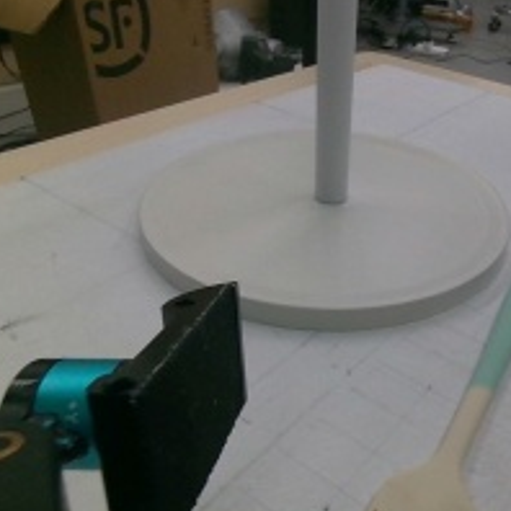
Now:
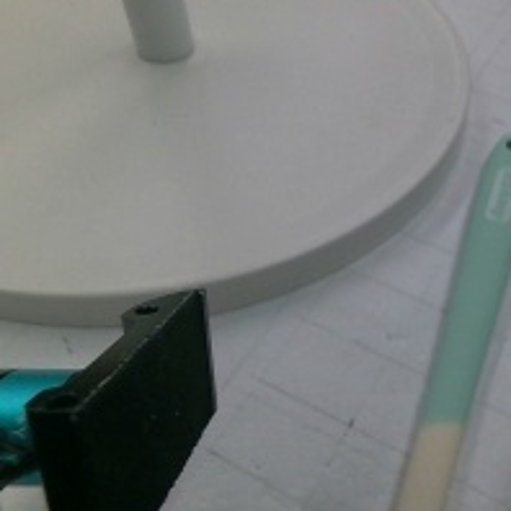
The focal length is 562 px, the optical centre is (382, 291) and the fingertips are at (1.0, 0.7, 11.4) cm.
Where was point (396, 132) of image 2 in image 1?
[463, 251]
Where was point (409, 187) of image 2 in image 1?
[468, 279]
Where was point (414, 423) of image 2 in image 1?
[464, 391]
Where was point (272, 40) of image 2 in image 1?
[391, 197]
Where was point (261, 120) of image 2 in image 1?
[385, 237]
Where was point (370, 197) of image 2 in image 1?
[446, 281]
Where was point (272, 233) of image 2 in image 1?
[388, 291]
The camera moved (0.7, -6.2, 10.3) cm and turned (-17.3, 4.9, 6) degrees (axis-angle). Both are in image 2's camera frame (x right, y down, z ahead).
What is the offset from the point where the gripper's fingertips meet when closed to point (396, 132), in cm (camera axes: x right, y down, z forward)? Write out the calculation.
In image 1: (463, 251)
Lens distortion: small
Corrected for the turn = (463, 251) rotated by (17.3, -4.9, -6) degrees = (404, 66)
Shift in y = 66 - 132 = -66 px
Pixels from centre = 66 - 291 = -225 px
Depth = (focal length * move down - pixels from centre * move ahead) / shift = (562 * (-6.2) - (-225) * 10.3) / (-66) = (-3484.4 - (-2317.5)) / (-66) = -1166.9 / (-66) = 17.7 cm
Right of the camera = (x - centre x) * depth / focal length = (396 - 382) * 17.7 / 562 = 0.4 cm
Down from the camera = (y - centre y) * depth / focal length = (132 - 291) * 17.7 / 562 = -5.0 cm
Offset = (right, down, depth) - fingertips = (0.4, -5.0, 17.7) - (1.0, 0.7, 11.4) = (-0.6, -5.7, 6.3) cm
Between the fingers? no
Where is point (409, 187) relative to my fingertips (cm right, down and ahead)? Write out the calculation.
In image 1: (468, 279)
Lens distortion: small
Corrected for the turn = (468, 279) rotated by (17.3, -4.9, -6) degrees = (411, 97)
Shift in y = 97 - 187 = -90 px
Pixels from centre = 97 - 291 = -194 px
Depth = (focal length * move down - pixels from centre * move ahead) / shift = (562 * (-6.2) - (-194) * 10.3) / (-90) = (-3484.4 - (-1998.2)) / (-90) = -1486.2 / (-90) = 16.5 cm
Right of the camera = (x - centre x) * depth / focal length = (409 - 382) * 16.5 / 562 = 0.8 cm
Down from the camera = (y - centre y) * depth / focal length = (187 - 291) * 16.5 / 562 = -3.1 cm
Offset = (right, down, depth) - fingertips = (0.8, -3.1, 16.5) - (1.0, 0.7, 11.4) = (-0.2, -3.8, 5.1) cm
Between the fingers? no
